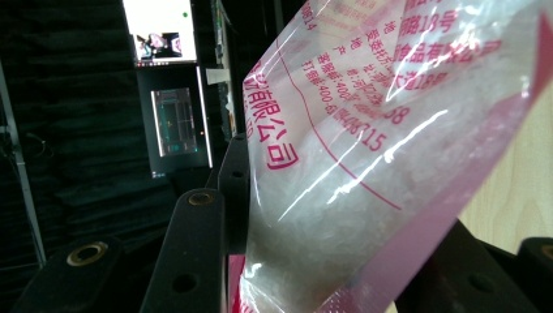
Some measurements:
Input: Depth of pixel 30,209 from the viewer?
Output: Approx. 204 centimetres.
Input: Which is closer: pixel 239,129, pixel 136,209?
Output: Pixel 239,129.
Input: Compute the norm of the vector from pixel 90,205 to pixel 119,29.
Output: Approx. 129 centimetres.
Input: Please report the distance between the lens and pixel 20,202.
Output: Approx. 203 centimetres.
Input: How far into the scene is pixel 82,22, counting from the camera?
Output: Approx. 191 centimetres.
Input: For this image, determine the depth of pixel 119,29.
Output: Approx. 194 centimetres.
